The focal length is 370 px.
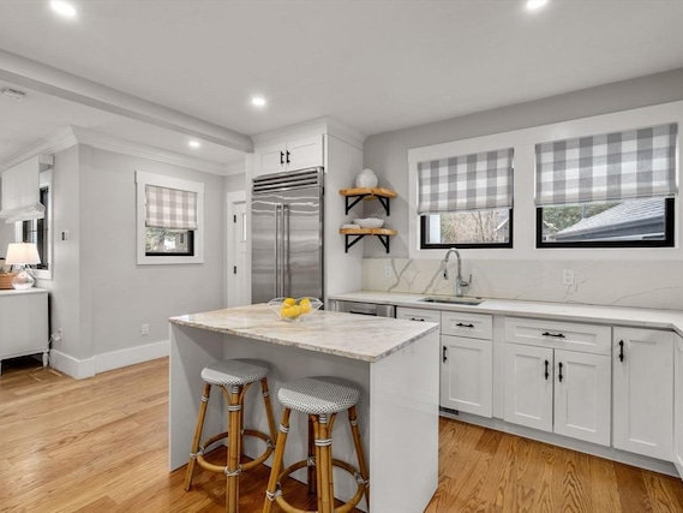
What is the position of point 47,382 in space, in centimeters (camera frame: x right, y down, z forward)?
(-293, 126, 374)

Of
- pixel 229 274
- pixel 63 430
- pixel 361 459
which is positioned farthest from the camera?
pixel 229 274

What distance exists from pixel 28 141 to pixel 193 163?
1.70m

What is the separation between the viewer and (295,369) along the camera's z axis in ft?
6.95

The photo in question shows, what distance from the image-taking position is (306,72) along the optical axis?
260cm

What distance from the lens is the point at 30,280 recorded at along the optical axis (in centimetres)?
445

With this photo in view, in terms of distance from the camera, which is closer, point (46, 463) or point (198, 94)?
point (46, 463)

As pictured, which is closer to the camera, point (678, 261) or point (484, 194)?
point (678, 261)

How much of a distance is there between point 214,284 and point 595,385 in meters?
4.43

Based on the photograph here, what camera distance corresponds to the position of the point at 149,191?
14.5 ft

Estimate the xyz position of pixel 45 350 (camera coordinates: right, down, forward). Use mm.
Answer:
(-3326, 1050, 4204)

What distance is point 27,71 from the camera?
2387 mm

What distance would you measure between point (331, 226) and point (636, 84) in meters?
2.57

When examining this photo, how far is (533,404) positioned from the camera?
253 cm

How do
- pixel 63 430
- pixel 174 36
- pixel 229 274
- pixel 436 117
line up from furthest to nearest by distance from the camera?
1. pixel 229 274
2. pixel 436 117
3. pixel 63 430
4. pixel 174 36

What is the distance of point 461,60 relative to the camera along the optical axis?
7.99 ft

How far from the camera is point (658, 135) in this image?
2.62 metres

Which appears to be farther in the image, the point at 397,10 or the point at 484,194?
the point at 484,194

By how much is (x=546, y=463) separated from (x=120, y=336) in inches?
164

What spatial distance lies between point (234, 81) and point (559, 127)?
99.4 inches

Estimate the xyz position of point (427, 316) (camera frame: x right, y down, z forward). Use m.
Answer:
(0.68, 0.47, 2.92)

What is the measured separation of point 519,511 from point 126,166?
182 inches

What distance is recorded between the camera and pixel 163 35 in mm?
2157
